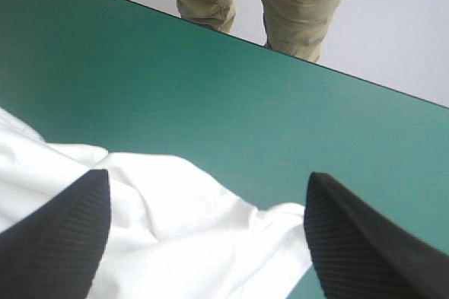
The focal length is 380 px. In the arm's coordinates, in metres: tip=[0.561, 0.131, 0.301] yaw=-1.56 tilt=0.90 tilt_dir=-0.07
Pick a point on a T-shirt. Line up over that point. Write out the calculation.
T-shirt: pixel (176, 239)
Spot straight below the gripper: (177, 267)
Gap right in the image ≈ -0.003 m
Gap up in the image ≈ 0.019 m
Image right, in the arm's axes = (cos(yaw), sin(yaw)) = (cos(-1.56), sin(-1.56)) = (0.011, -1.000)
Image up, in the arm's axes = (-sin(yaw), cos(yaw)) = (1.000, 0.011)
Move = gap right · image right + gap up · image up = -0.003 · (0.011, -1.000) + 0.019 · (1.000, 0.011) = (0.019, 0.003) m
Target = tip + move = (0.561, 0.131) + (0.019, 0.003) = (0.580, 0.134) m
Distance to move = √(0.019² + 0.003²) = 0.019 m
Lined up to begin with (within 0.02 m)? 0.019 < 0.02, so yes
